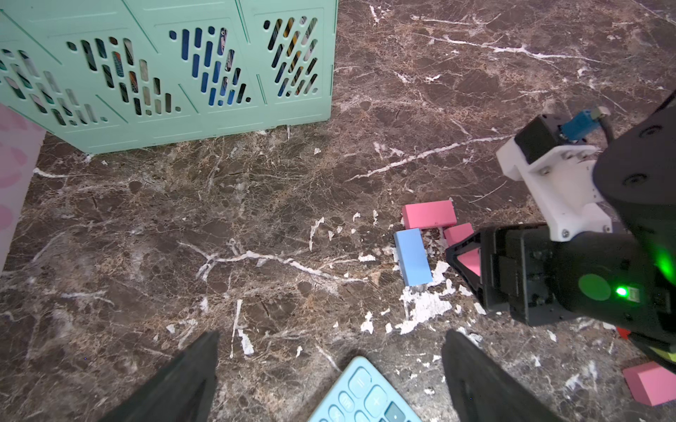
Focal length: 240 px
**Question:** When the gripper slides sideways to push the blue block @ column 416, row 273, which side of the gripper leads, right or left, from the camera's view?
**Answer:** right

**Question:** If this photo were printed on thin paper, held up to a light and viewed from the back, on which side would the pink building block @ column 454, row 235 be: right or left?
**Answer:** left

